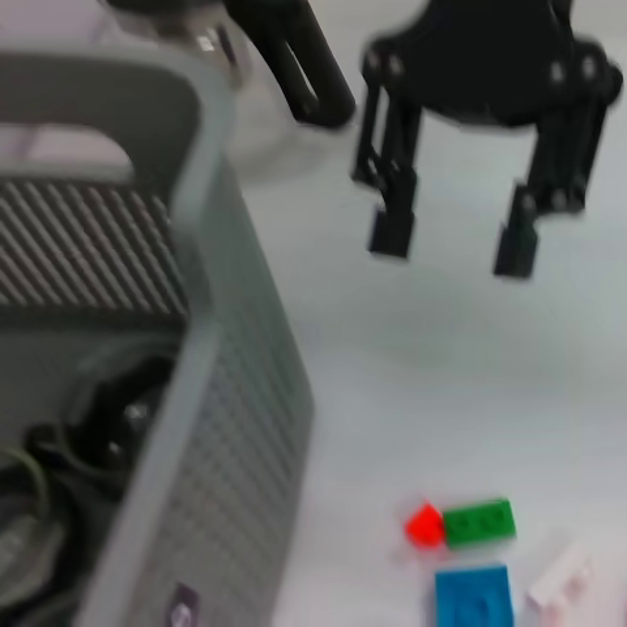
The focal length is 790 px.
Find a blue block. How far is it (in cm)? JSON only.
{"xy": [472, 597], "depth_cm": 33.8}
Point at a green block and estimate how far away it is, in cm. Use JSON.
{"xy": [486, 521], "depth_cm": 35.6}
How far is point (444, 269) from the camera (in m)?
0.453
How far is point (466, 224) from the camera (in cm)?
47.1
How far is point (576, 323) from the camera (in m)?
0.422
